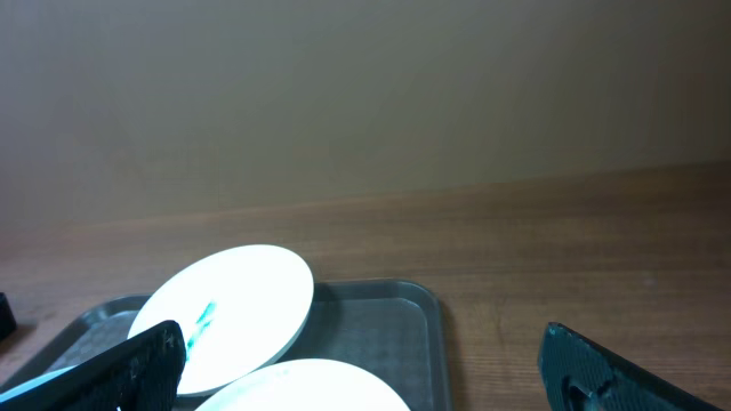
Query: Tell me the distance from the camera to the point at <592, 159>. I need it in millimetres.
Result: 576
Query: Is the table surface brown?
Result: Yes, it's brown.
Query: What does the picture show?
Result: White plates, one of them tilted, sit in and around a dark grey tray on a brown wood-look table, with black gripper fingers at the bottom edge and a plain wall behind.
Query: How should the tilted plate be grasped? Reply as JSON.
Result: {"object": "tilted plate", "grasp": "pinch the raised rim", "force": "gentle", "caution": "avoid knocking nearby items"}
